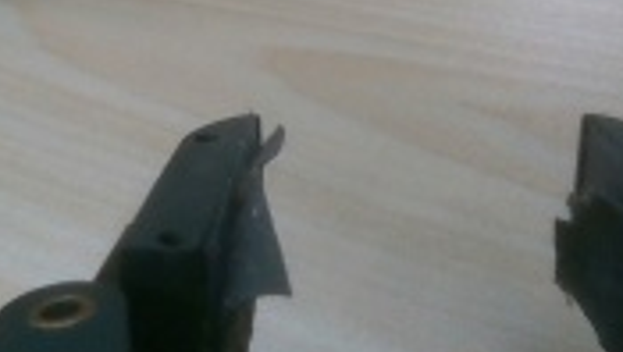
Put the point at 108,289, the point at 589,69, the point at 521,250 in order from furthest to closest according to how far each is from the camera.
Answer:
the point at 589,69, the point at 521,250, the point at 108,289

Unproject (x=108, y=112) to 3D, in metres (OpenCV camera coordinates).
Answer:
(-0.043, -0.014, 0.168)

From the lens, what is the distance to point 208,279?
0.238 feet

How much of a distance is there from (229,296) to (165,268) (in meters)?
0.01

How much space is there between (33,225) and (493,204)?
0.09 metres

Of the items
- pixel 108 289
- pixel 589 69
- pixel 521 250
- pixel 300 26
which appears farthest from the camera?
pixel 300 26

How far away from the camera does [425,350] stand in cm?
12.5

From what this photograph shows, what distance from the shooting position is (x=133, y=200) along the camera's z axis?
6.03 inches

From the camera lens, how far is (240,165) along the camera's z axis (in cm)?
9.0

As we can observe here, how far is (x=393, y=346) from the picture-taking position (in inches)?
5.00

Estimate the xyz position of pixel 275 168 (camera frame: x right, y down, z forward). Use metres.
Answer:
(-0.007, -0.002, 0.151)

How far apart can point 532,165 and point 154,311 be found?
3.54 inches

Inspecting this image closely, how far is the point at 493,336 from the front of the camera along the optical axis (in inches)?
4.92

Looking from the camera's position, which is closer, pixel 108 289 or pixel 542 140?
pixel 108 289

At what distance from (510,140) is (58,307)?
0.10 meters

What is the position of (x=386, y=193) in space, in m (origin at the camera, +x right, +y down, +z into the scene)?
(0.014, 0.003, 0.144)

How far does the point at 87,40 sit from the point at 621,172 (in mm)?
137

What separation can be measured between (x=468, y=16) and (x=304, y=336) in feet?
0.26

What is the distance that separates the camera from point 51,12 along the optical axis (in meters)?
0.19

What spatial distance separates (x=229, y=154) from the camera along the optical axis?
0.297 feet

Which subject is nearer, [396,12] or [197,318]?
[197,318]

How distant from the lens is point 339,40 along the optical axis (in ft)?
0.56

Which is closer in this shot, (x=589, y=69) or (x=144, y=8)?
(x=589, y=69)
